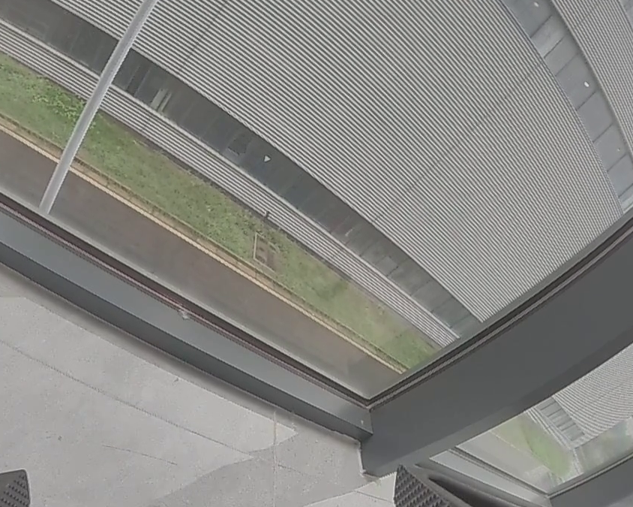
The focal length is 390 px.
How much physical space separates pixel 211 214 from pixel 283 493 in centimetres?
47.8

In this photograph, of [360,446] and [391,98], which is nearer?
[391,98]

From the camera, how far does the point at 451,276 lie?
2.284 feet

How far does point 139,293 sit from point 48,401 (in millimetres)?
236

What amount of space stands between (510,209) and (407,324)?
0.28 metres

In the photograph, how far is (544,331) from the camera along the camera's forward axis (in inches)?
26.62

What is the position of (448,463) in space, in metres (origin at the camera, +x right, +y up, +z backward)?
(0.382, -0.553, -0.986)

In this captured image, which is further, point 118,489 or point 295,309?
point 295,309

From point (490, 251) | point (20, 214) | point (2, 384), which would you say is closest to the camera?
point (2, 384)

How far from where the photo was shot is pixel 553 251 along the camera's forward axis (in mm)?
687

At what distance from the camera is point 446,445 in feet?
2.35

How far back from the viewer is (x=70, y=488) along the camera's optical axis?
348 millimetres

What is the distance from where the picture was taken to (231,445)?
0.57 metres

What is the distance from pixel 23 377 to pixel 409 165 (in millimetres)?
618

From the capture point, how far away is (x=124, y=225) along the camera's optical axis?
565 mm

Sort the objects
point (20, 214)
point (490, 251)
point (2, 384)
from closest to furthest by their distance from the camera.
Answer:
point (2, 384) < point (20, 214) < point (490, 251)

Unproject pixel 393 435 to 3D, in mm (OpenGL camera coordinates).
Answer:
(172, -370, -776)

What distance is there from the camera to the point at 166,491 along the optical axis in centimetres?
44.2

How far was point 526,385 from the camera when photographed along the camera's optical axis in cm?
64.8

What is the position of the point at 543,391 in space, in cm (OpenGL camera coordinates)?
(40.5, -22.7, -63.9)

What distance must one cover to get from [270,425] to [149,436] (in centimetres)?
24.6

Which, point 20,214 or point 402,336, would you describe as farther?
point 402,336

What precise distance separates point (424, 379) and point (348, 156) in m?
0.49
